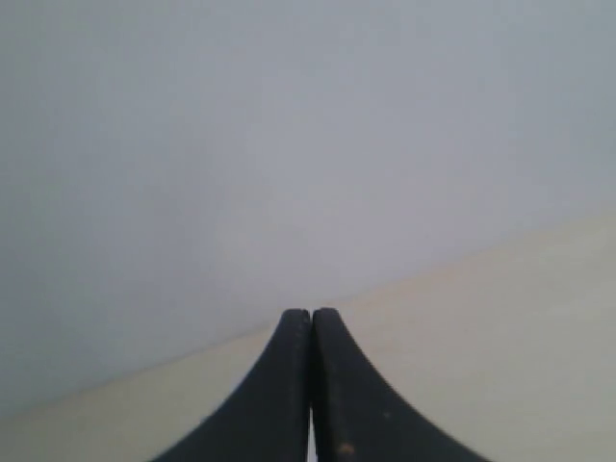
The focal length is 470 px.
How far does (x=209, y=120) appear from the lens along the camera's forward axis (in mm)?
599

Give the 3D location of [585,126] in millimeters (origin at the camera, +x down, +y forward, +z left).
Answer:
(-111, 620, -361)

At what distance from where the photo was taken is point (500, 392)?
0.483 m

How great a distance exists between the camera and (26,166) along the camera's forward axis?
61.9 cm

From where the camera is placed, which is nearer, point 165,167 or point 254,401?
point 254,401

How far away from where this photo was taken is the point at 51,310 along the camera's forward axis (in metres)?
0.727

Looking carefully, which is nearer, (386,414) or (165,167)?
(386,414)

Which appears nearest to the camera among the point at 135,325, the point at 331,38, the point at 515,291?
the point at 331,38

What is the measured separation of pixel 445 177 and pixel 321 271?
0.735 ft

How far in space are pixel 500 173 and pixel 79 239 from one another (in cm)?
58.8

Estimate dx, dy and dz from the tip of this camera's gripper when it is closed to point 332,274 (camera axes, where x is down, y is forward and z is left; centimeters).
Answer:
(6.0, 59.4, -3.7)

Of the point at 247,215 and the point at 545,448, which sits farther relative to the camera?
the point at 247,215

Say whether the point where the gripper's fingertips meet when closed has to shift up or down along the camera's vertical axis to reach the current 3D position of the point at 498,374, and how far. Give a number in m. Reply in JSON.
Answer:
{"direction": "down", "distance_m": 0.137}

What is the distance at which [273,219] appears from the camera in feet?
2.187

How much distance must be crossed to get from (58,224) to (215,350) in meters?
0.300

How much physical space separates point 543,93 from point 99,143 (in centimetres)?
56.2

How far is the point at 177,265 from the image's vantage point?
0.697 metres

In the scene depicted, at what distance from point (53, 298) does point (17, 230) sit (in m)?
0.120

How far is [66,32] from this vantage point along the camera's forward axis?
1.796 feet

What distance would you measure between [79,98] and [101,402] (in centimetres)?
47.3

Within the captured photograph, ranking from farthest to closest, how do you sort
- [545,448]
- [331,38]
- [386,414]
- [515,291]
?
[515,291] → [331,38] → [545,448] → [386,414]

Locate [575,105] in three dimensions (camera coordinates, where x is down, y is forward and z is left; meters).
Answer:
(-0.135, 0.606, -0.340)

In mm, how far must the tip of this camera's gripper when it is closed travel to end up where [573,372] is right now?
455

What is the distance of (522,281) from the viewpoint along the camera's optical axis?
61.8 centimetres

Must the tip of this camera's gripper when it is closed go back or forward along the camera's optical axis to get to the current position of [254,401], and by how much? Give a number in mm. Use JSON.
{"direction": "back", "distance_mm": 44}

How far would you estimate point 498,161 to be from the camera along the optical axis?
2.092 feet

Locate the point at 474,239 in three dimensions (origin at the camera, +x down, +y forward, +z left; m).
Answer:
(0.039, 0.693, -0.243)
